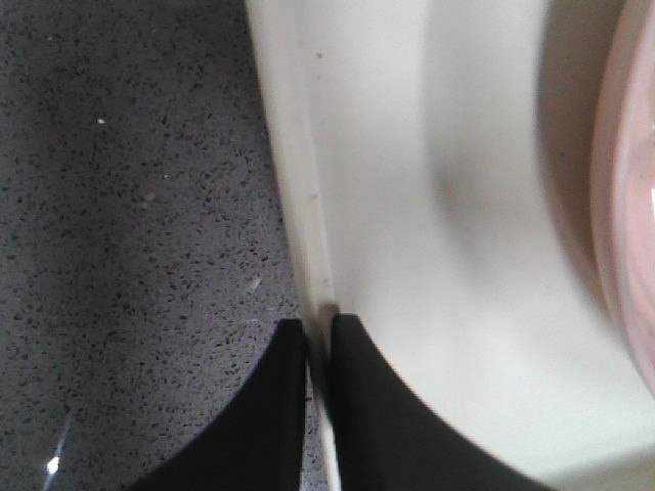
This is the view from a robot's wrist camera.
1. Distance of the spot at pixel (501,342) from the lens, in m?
0.15 metres
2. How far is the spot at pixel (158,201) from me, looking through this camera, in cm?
22 centimetres
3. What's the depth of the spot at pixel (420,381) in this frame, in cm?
15 centimetres
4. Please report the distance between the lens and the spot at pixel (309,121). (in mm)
135 millimetres
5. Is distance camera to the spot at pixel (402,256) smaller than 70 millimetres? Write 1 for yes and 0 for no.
0
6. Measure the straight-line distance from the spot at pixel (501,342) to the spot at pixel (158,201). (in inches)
6 inches
